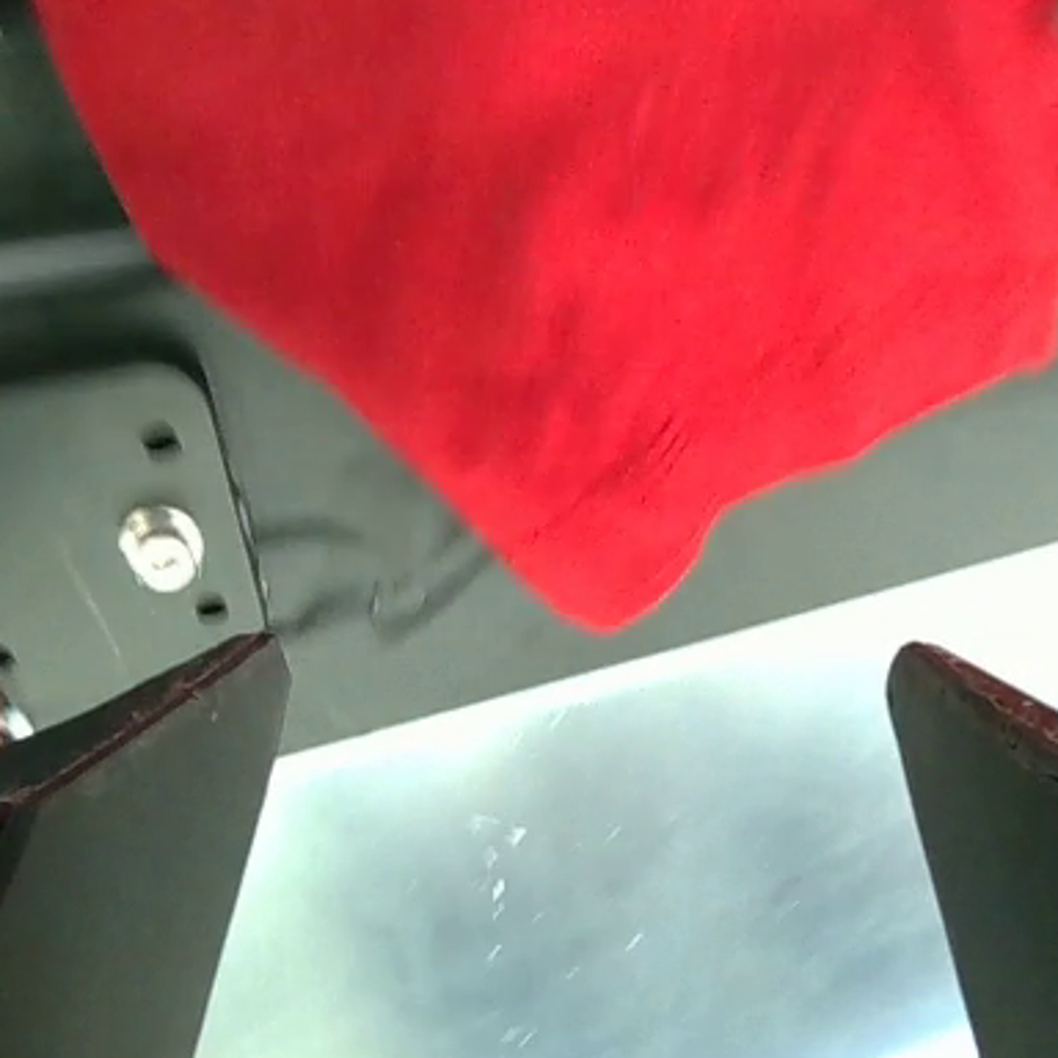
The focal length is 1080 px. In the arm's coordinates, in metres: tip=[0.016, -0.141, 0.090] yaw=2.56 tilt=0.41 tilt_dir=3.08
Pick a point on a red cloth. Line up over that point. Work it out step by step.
Red cloth: pixel (643, 180)
Going straight down, the gripper lands at: (443, 398)
Error right in the picture ≈ 0.041 m
Error up in the picture ≈ 0.036 m
Picture right, in the arm's axes = (cos(yaw), sin(yaw)) = (cos(2.56), sin(2.56)) = (-0.836, 0.549)
Picture up, in the arm's axes = (-sin(yaw), cos(yaw)) = (-0.549, -0.836)
Move = error right × picture right + error up × picture up = 0.041 × (-0.836, 0.549) + 0.036 × (-0.549, -0.836) = (-0.054, -0.008) m
New position = tip + move = (0.016, -0.141) + (-0.054, -0.008) = (-0.038, -0.149) m
Length of the move = √((-0.054)² + (-0.008)²) = 0.055 m
Already lined up (within 0.02 m)? 0.055 ≥ 0.02, so no
